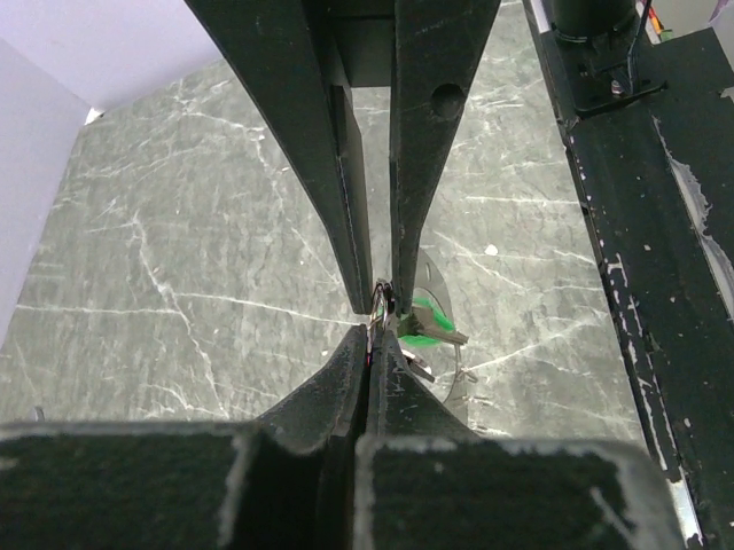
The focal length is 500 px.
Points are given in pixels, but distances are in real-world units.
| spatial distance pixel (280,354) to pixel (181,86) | 0.50 meters. |
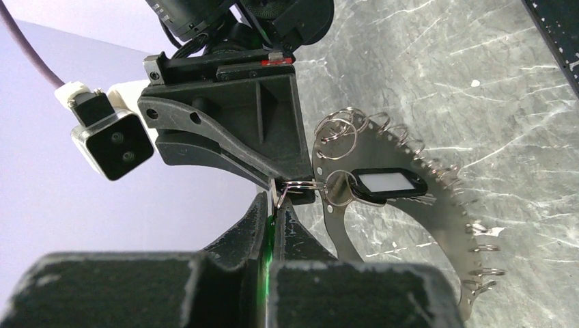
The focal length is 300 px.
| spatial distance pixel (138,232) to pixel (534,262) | 0.71 meters. |
